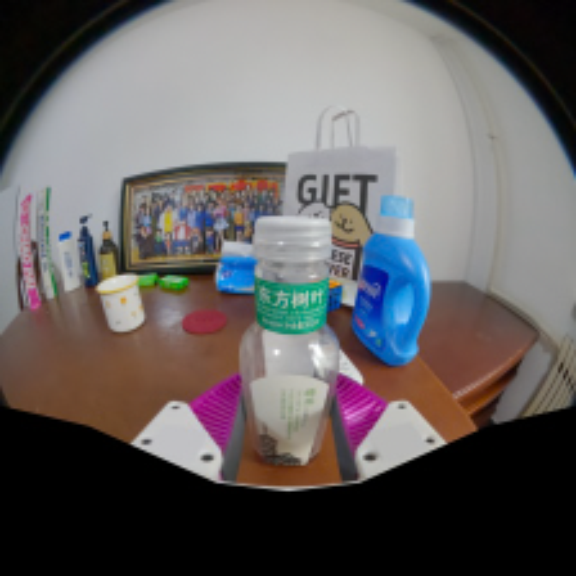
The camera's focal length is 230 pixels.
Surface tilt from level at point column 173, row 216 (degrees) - 77 deg
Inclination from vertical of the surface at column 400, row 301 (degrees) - 3 deg
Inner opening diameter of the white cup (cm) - 9 centimeters
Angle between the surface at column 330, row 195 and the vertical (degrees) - 1 deg
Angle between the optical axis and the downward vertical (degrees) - 68 deg
